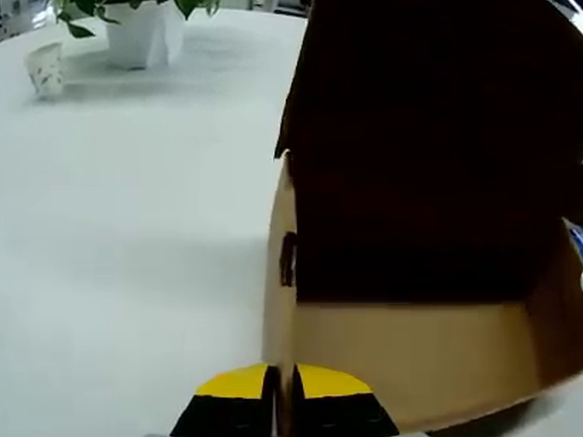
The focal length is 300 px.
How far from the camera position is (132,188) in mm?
251

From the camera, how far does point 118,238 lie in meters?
0.215

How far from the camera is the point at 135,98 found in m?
0.355

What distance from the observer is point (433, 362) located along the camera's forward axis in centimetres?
18.8

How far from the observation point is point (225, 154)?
302 mm

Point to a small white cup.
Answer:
(45, 70)

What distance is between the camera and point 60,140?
0.278 meters

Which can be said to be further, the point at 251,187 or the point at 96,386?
the point at 251,187

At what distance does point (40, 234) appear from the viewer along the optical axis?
0.199 m

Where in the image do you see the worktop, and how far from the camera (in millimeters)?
(77, 251), 199 millimeters

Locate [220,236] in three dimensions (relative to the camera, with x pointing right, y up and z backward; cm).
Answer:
(-5.7, -1.5, -23.6)

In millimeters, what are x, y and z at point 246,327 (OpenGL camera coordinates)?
(-30, -74, -192)

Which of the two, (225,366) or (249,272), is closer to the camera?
(225,366)

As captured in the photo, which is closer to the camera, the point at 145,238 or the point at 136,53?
the point at 145,238

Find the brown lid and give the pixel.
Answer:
[445,94]

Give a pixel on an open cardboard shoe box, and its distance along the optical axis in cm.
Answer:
[445, 335], 20.2 cm

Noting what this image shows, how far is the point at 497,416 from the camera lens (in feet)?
0.546

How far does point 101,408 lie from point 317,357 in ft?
0.494

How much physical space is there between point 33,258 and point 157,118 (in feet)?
0.726

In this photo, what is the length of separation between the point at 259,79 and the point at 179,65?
148 millimetres

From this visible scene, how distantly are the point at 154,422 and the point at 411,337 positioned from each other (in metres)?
0.188
